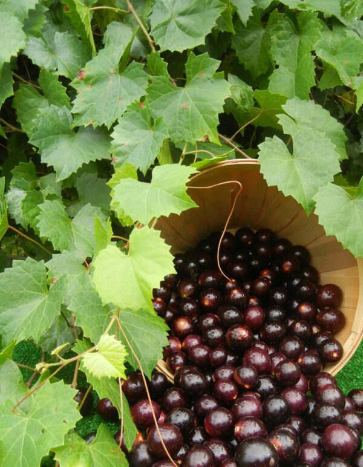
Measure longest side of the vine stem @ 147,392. 11.7 centimetres.
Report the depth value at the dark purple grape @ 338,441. 51.1 centimetres.
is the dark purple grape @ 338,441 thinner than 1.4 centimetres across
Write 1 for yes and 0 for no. 0
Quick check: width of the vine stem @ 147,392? 0.2 centimetres.
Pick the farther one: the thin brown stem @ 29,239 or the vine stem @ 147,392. The thin brown stem.
